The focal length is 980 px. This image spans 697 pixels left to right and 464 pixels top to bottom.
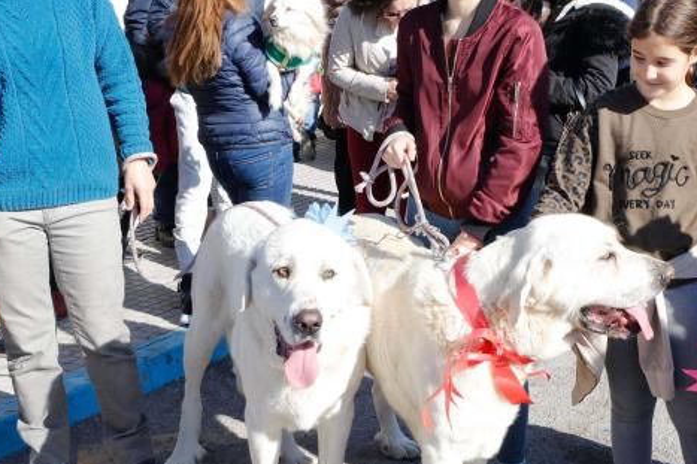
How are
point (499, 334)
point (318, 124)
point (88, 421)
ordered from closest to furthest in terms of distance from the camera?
point (499, 334) < point (88, 421) < point (318, 124)

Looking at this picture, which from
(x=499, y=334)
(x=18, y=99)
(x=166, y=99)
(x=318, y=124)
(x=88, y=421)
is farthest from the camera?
(x=318, y=124)

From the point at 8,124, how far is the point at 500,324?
6.07 ft

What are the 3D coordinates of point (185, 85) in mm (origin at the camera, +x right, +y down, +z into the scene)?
(-837, -760, 5201)

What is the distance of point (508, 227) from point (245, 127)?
1.93m

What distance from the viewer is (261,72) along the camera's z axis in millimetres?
5116

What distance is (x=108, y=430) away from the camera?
13.3 ft

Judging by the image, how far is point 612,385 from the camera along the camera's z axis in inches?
136

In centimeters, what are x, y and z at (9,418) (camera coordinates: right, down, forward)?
(-149, 83, 452)

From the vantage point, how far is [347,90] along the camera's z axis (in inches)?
226

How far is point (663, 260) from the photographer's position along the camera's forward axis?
127 inches

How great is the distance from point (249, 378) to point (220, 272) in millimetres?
693

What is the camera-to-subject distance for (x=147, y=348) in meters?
5.23

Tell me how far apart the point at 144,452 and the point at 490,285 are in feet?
5.86

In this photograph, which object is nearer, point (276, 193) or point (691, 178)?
point (691, 178)

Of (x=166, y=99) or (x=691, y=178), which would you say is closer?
(x=691, y=178)

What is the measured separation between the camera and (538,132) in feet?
11.9

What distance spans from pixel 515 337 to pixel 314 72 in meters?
3.41

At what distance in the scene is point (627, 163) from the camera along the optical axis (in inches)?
128

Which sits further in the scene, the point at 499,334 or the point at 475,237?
the point at 475,237

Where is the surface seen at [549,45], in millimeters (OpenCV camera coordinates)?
(951, -880, 4559)

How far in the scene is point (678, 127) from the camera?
3204mm

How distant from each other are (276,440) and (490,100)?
1448mm
